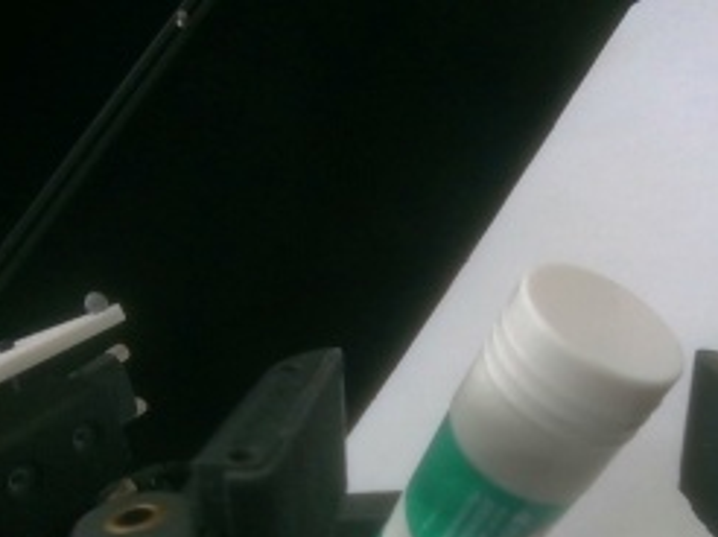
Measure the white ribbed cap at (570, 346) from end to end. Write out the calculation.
True size ≈ 2.6 cm
Opposite edges: (508, 305), (656, 404)
Size in pixels = √((656 − 508)² + (404 − 305)²) = 178 px
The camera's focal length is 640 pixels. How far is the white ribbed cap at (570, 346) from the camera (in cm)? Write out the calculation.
Distance from the camera = focal length × true size ÷ size in pixels = 640 × 2.6 ÷ 178 = 9.3 cm
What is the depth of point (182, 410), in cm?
116.4
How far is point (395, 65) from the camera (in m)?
1.120
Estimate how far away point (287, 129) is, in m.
1.106
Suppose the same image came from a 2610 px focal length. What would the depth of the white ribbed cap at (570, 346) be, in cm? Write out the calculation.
Distance from the camera = focal length × true size ÷ size in pixels = 2610 × 2.6 ÷ 178 = 38.1 cm
